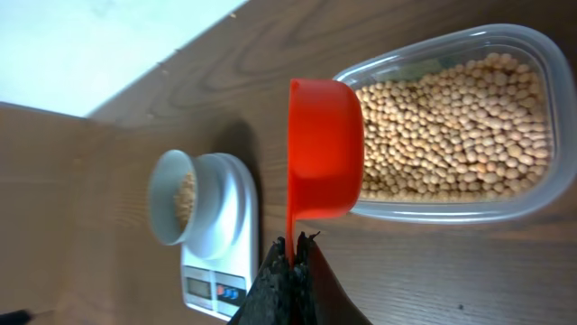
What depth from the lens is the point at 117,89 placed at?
0.773 metres

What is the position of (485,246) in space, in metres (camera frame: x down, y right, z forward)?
(0.066, 0.154, 0.223)

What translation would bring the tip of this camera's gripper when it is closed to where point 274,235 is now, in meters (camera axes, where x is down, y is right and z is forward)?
(0.057, -0.014, 0.267)

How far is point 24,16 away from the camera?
1.599 feet

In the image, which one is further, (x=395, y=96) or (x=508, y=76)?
(x=395, y=96)

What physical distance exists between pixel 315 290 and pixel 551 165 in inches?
6.52

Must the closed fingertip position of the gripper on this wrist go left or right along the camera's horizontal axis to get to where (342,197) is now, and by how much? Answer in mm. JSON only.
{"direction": "right", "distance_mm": 19}

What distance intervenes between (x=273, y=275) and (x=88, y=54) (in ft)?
2.333

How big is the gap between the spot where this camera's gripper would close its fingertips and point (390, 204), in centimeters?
13.1

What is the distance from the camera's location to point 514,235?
0.213 metres

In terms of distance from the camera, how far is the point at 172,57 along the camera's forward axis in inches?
23.80

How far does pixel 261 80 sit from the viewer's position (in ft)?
1.359

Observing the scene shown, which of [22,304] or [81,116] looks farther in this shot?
[81,116]

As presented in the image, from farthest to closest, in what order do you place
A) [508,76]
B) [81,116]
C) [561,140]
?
1. [81,116]
2. [508,76]
3. [561,140]

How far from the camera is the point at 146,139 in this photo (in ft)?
2.093

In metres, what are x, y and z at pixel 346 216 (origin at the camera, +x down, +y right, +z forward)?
(0.057, 0.063, 0.302)

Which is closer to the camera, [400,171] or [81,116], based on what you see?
[400,171]

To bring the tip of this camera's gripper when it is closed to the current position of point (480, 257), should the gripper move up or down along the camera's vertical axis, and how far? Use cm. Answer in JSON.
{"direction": "down", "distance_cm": 4.0}

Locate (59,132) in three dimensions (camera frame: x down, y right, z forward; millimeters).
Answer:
(-93, -736, 941)

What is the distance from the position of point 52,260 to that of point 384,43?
108.8 cm

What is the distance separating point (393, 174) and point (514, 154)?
0.252 ft

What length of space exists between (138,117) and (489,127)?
27.19 inches

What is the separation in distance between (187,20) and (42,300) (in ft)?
3.037

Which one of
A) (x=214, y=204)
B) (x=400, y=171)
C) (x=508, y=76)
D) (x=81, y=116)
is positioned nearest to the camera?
(x=508, y=76)

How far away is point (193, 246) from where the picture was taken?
1.332ft

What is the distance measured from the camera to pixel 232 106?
1.484ft

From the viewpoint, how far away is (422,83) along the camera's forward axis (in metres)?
0.218
